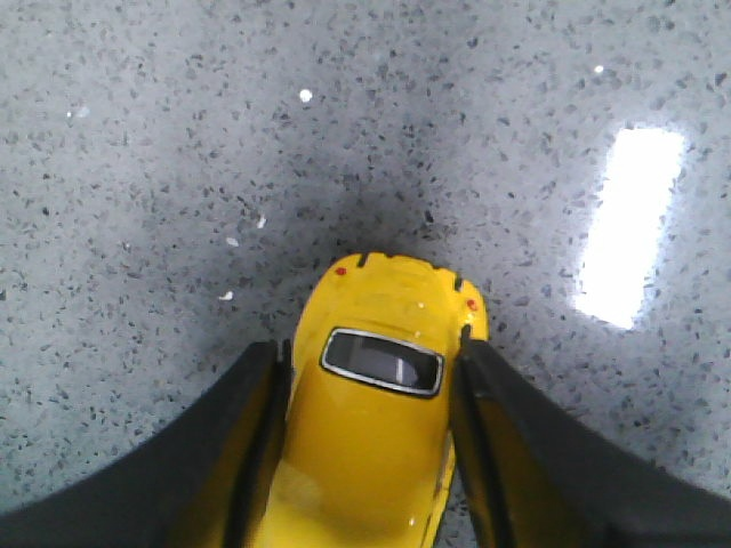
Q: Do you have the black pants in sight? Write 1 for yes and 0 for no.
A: 0
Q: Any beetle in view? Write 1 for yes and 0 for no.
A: 1
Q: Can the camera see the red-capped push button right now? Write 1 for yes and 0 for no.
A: 0
